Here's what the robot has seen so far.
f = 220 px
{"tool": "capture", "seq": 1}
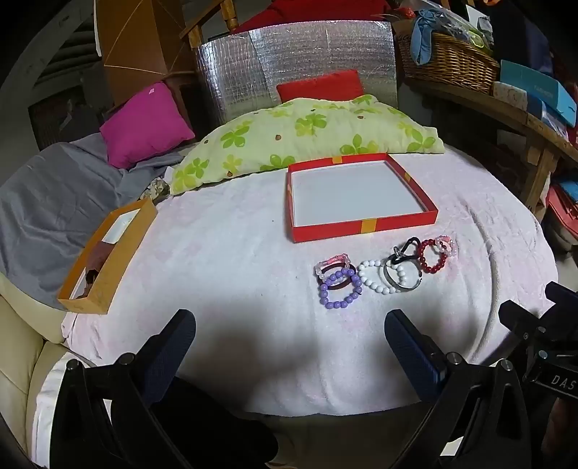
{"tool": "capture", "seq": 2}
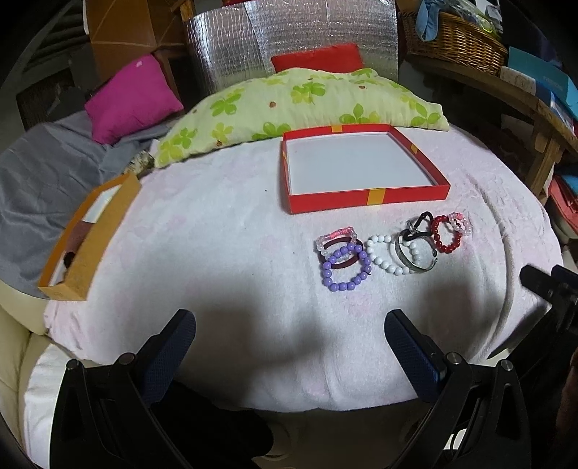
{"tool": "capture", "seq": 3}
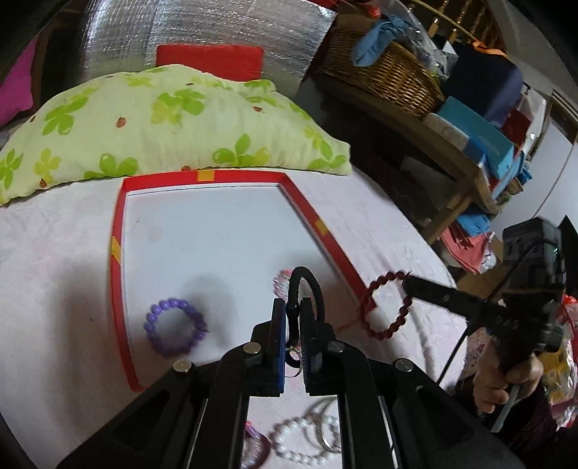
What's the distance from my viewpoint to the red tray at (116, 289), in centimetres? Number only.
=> 15.3
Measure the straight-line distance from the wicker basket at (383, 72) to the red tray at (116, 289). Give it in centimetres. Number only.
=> 80.8
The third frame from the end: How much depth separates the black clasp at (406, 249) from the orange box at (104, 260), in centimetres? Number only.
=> 6.3
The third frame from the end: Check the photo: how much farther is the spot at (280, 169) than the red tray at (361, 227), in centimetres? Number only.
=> 25.7
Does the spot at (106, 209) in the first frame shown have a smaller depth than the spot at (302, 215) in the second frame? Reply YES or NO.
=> NO
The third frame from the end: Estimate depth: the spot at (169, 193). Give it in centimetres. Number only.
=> 64.4
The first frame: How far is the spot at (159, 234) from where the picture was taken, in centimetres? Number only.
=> 49.0
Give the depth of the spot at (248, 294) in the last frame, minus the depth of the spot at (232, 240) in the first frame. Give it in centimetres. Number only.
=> -18.4
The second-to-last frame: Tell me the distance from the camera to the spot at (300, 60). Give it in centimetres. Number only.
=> 73.6
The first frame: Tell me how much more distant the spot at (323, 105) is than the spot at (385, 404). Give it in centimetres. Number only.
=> 49.7
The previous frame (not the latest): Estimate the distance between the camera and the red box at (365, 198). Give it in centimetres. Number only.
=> 29.7
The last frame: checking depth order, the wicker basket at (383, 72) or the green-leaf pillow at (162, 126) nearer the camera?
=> green-leaf pillow
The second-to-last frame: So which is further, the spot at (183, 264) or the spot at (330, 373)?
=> spot at (183, 264)
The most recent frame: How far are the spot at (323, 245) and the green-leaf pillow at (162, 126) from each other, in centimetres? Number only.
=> 31.7
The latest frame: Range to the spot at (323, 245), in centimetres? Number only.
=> 31.3
